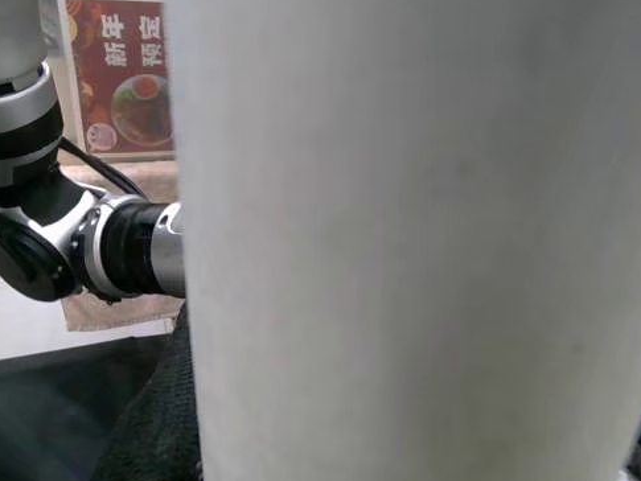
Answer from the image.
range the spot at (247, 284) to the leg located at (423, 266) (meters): 0.015
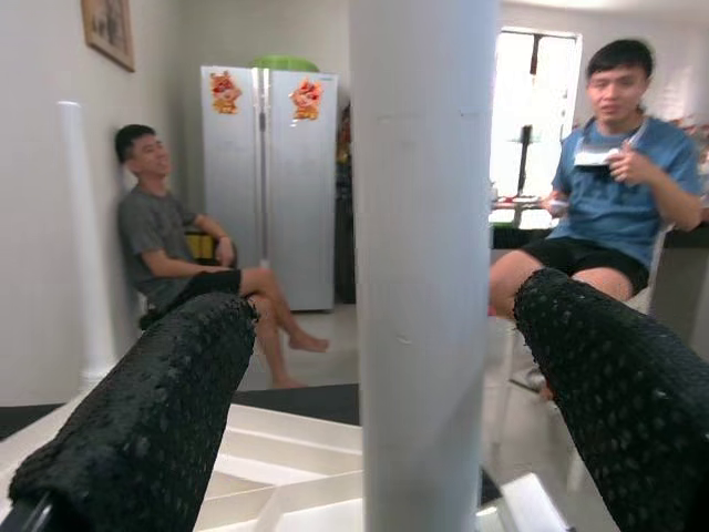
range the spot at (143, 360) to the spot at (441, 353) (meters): 0.061
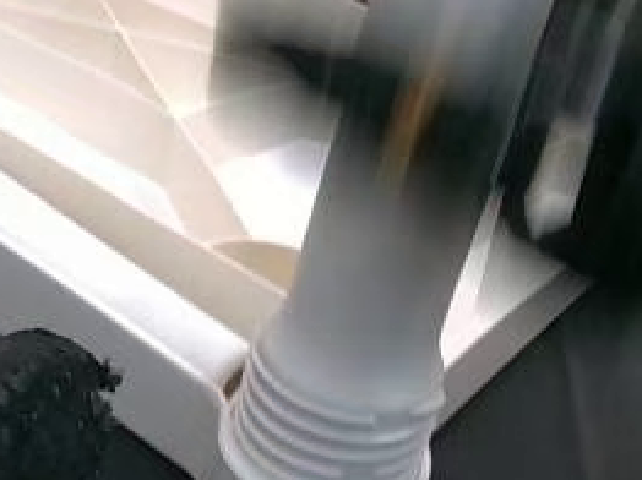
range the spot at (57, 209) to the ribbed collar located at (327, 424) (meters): 0.149
